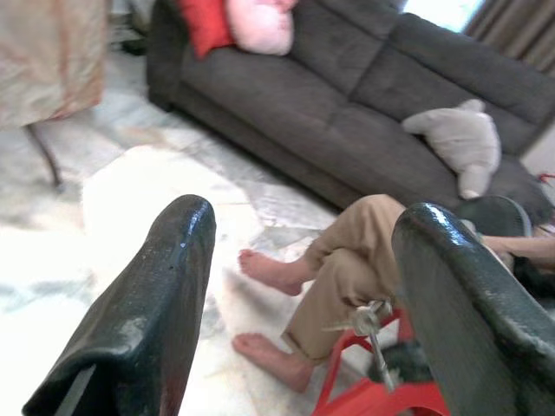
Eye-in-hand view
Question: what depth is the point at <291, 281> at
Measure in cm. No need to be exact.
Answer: 95 cm.

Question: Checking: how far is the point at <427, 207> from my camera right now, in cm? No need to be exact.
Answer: I'd say 10 cm.

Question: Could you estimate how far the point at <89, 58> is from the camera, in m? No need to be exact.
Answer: It's roughly 1.03 m from the lens.

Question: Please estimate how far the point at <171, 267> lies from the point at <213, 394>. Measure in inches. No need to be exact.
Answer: Around 36 in, point to point.

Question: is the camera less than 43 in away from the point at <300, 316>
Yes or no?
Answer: yes

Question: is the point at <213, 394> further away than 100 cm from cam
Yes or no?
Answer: no

